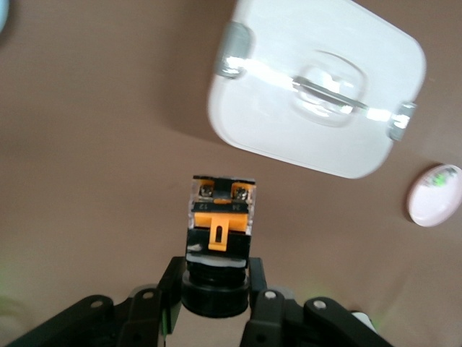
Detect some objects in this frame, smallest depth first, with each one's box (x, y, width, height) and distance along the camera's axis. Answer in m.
white object: [209, 0, 216, 179]; 0.409 m
white object: [408, 165, 54, 62]; 0.758 m

